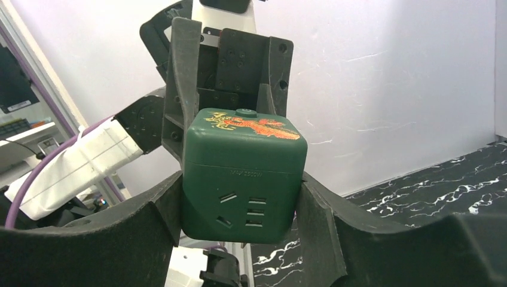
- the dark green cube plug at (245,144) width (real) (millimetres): 55
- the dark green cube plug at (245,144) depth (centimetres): 11.4
